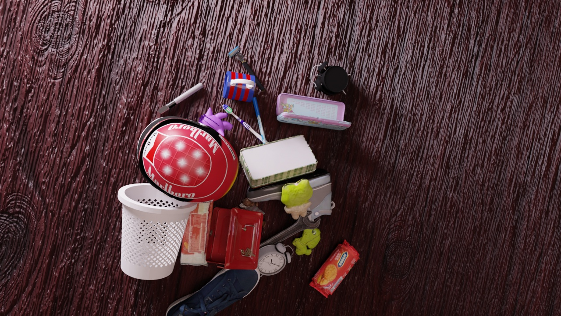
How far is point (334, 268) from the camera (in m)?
1.194
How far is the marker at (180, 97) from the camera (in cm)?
110.8
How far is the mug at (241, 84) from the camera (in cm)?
110.0
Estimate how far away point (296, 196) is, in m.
1.095
